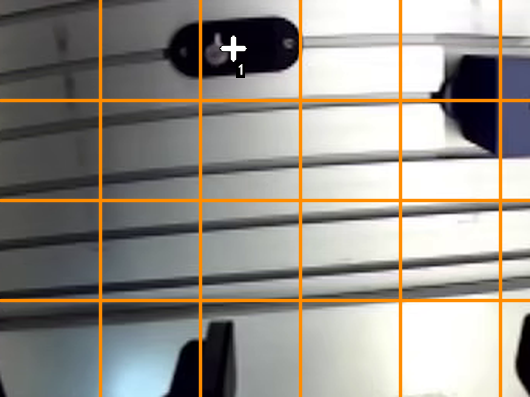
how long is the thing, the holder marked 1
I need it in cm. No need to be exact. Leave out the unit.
11
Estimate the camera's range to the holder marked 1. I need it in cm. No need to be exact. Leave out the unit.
44
